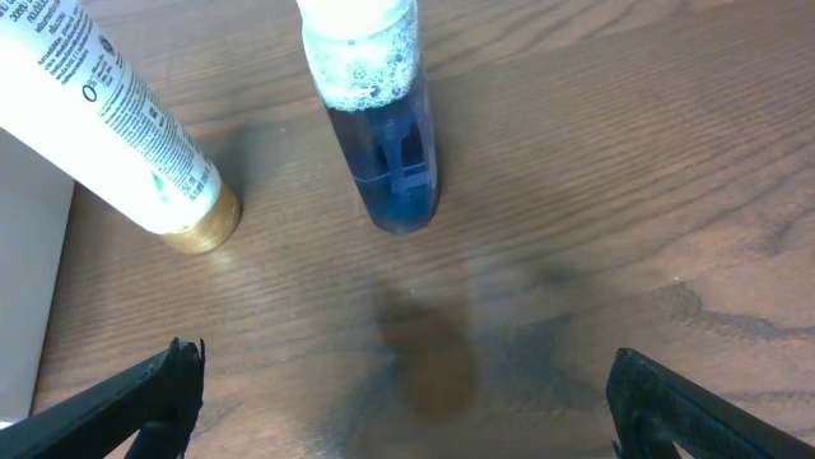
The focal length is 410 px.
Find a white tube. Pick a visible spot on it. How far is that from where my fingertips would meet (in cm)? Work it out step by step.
Where the fingertips would meet: at (402, 379), depth ≈ 9.5 cm
White tube: at (105, 114), depth ≈ 16.1 cm
Forward = object depth − fingertip depth = 16.1 − 9.5 = 6.6 cm
Right of the fingertips ≈ -11.8 cm
Down from the fingertips ≈ -8.0 cm
Straight-line distance = √(forward² + right² + down²) = √(6.6² + (-11.8)² + (-8.0)²) = 15.7 cm
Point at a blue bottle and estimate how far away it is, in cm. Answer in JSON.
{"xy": [386, 140], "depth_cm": 16.4}
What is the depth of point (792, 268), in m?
0.186
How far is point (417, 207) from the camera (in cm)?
20.7
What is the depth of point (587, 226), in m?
0.212
